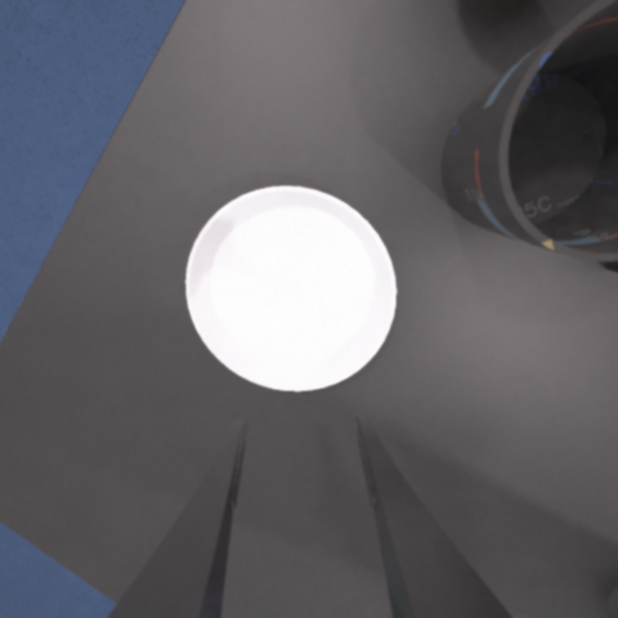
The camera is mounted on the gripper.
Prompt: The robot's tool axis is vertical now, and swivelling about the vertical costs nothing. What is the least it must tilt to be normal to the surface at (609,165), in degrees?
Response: Roughly 88 deg.

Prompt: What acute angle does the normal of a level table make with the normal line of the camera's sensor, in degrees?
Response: Roughly 20 deg.

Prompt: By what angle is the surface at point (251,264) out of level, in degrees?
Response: Roughly 0 deg.

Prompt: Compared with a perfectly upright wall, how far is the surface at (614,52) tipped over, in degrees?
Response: Roughly 1 deg.

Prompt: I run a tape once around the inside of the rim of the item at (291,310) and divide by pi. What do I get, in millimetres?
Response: Roughly 130mm.

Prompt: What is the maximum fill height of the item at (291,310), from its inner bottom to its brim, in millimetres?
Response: Roughly 17mm.

